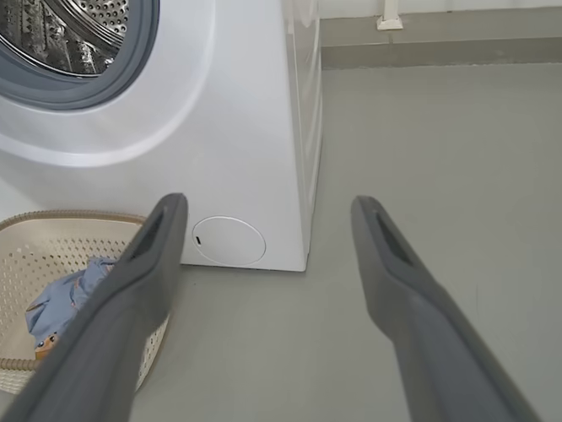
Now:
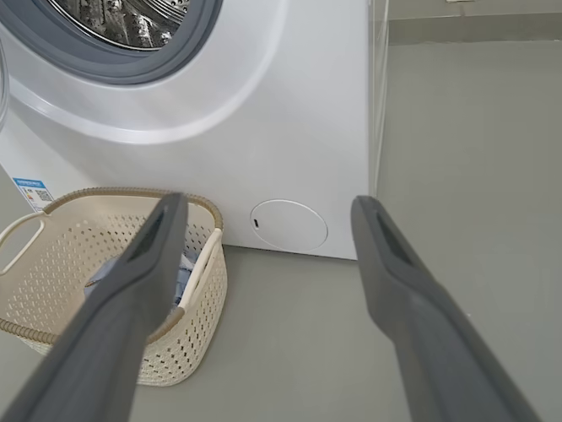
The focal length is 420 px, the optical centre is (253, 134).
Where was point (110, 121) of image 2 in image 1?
[54, 145]
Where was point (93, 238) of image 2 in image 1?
[35, 262]
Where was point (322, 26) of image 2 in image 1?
[247, 55]
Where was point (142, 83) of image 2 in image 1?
[84, 107]
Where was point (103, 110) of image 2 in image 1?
[44, 135]
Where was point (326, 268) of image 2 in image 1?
[269, 282]
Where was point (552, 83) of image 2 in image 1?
[470, 102]
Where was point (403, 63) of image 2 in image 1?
[338, 86]
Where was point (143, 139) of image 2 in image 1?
[85, 162]
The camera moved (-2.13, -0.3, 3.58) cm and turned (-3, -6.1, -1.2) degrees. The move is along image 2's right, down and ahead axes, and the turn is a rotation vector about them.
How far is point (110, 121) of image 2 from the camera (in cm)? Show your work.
Same point in image 1: (54, 145)
Lens distortion: small
With the camera's turn undone = (54, 145) rotated by (3, 6.1, 1.2) degrees = (106, 119)
Parallax in x = 106 − 110 = -4 px, too small to triangulate
Depth ≈ 54.2 cm
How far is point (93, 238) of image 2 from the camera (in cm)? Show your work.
Same point in image 1: (35, 262)
Lens distortion: small
With the camera's turn undone = (35, 262) rotated by (3, 6.1, 1.2) degrees = (89, 229)
Parallax in y = 229 − 238 = -9 px, too small to triangulate
Depth ≈ 62.7 cm
